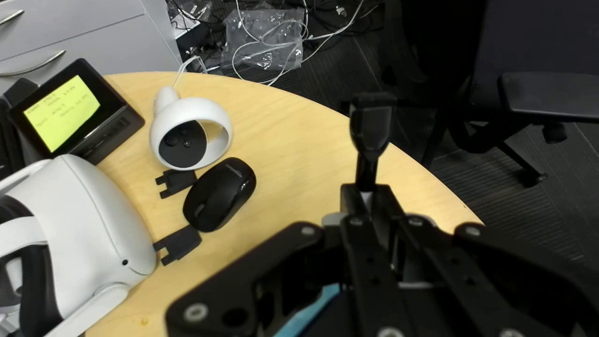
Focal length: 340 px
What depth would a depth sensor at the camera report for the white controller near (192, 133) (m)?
0.422

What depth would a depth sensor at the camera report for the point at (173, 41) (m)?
1.270

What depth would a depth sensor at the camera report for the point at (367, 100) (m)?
0.141

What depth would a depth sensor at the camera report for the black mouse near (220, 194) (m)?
0.387

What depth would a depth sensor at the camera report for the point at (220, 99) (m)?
0.468

